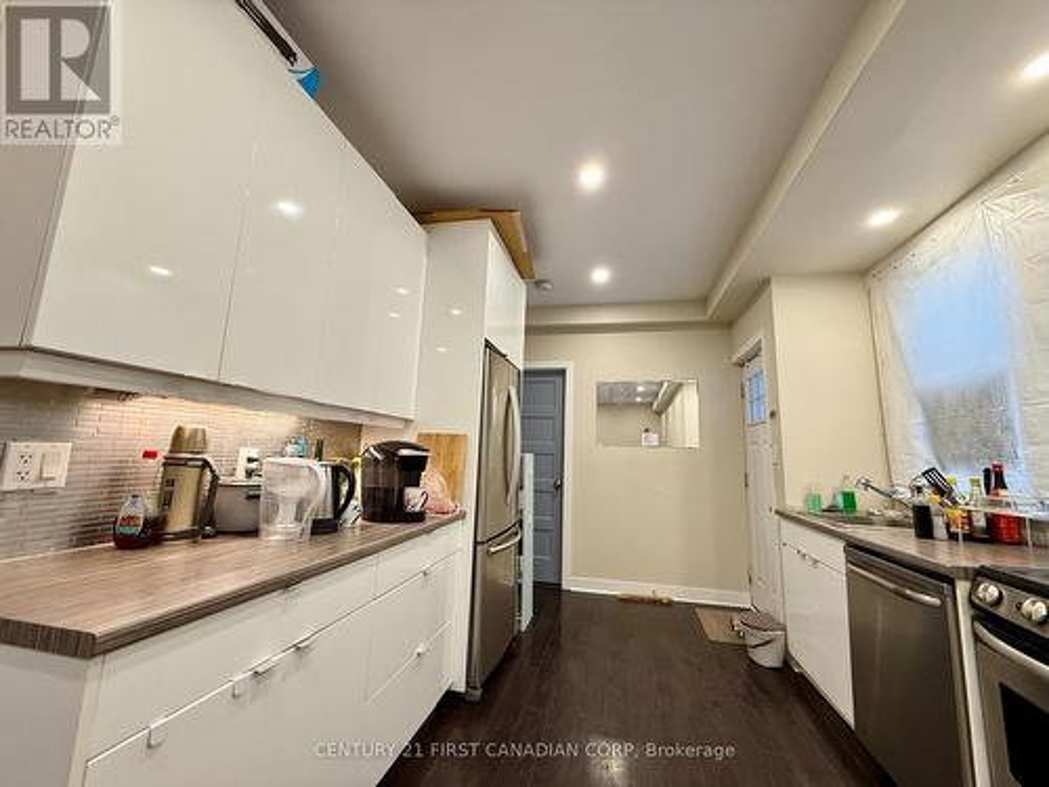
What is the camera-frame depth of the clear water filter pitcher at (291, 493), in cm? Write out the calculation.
Opposite edges: (291, 457), (291, 539)
Actual size across the line of sight: about 27.3 cm
Size in the image = 539 - 457 = 82 px
Focal length: about 410 px
Depth = focal length * actual size / size in the image = 410 * 27.3 / 82 = 136.5 cm
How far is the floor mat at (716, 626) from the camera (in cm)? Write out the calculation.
Opposite edges: (696, 609), (743, 644)
Actual size across the line of sight: about 45.5 cm
Size in the image = sqrt((743 - 696)^2 + (644 - 609)^2) = 59 px
Depth = focal length * actual size / size in the image = 410 * 45.5 / 59 = 316.2 cm
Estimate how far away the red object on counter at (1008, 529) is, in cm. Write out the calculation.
Opposite edges: (989, 529), (1023, 529)
Actual size across the line of sight: about 13.9 cm
Size in the image = 1023 - 989 = 34 px
Depth = focal length * actual size / size in the image = 410 * 13.9 / 34 = 167.6 cm
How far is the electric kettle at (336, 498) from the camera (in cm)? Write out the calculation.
Opposite edges: (336, 461), (330, 533)
Actual size across the line of sight: about 26.9 cm
Size in the image = sqrt((336 - 330)^2 + (533 - 461)^2) = 72 px
Depth = focal length * actual size / size in the image = 410 * 26.9 / 72 = 153.2 cm
